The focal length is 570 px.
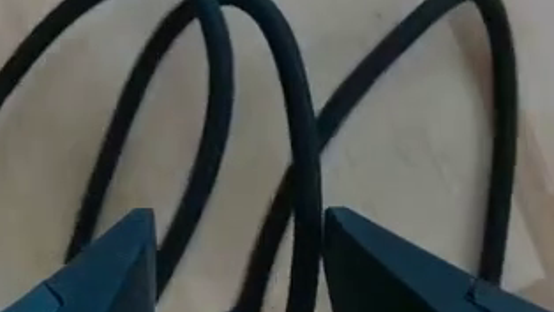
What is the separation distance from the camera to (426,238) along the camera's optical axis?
15.5cm

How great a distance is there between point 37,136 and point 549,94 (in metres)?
0.131

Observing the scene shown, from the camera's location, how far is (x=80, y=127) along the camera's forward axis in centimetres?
14.4

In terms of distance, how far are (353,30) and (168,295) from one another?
8.3 cm

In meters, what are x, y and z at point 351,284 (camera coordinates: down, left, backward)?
(0.021, -0.012, -0.098)

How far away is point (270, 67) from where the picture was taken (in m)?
0.147

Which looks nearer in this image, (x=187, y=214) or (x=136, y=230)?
(x=136, y=230)

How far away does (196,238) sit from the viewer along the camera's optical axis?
150 mm

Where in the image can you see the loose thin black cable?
(221, 92)

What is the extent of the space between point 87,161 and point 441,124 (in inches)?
3.59

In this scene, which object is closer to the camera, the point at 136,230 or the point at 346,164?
the point at 136,230

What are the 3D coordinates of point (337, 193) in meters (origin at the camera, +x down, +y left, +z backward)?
(0.009, -0.015, -0.152)

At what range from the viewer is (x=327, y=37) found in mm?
147

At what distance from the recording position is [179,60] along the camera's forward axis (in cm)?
14.5

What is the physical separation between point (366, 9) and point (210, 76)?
4.2cm

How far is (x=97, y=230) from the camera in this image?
0.482 ft

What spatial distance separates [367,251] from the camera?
91 millimetres
